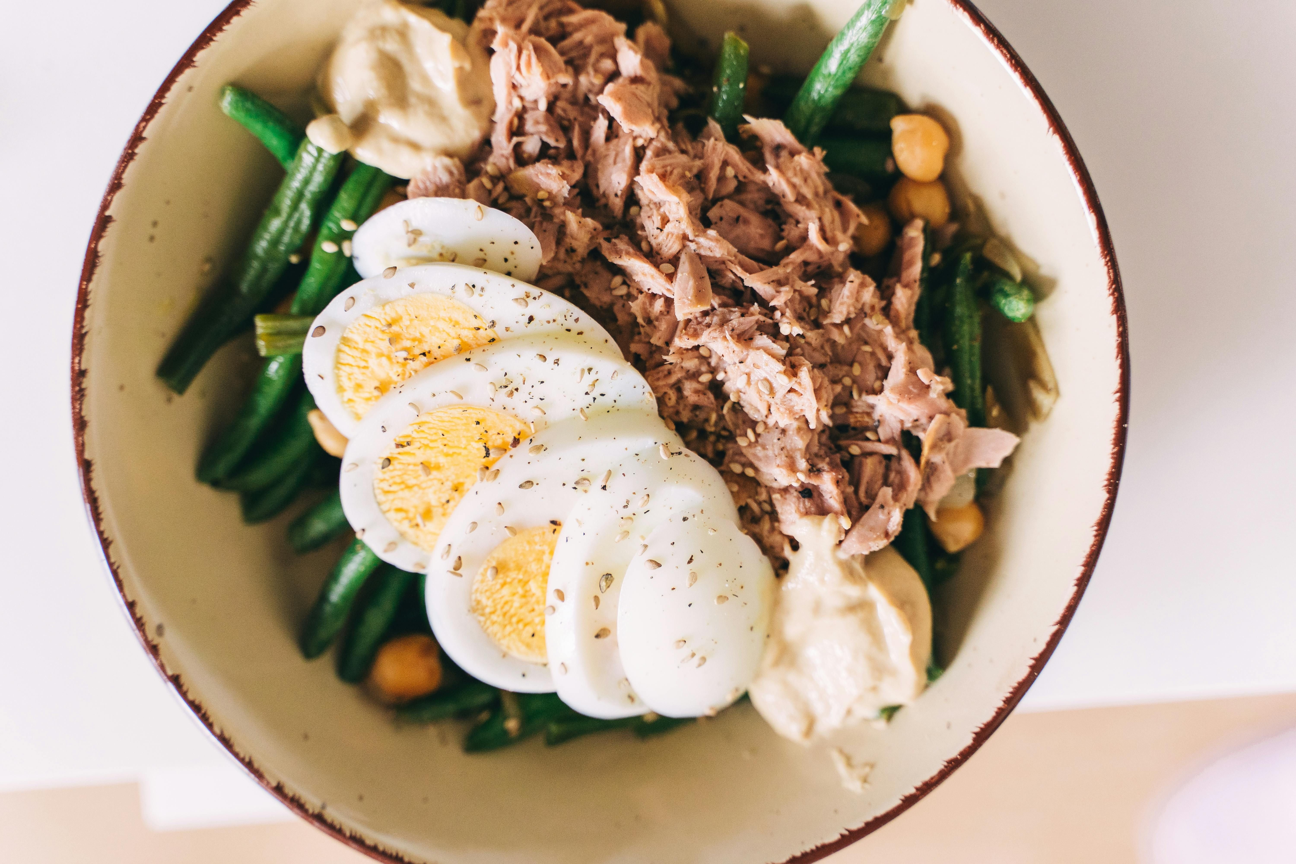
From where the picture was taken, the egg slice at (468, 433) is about 5.8 inches away.
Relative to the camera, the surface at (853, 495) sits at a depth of 6.0 inches.
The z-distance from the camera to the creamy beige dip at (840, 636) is 6.0 inches.
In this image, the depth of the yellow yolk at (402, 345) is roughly 5.7 inches.
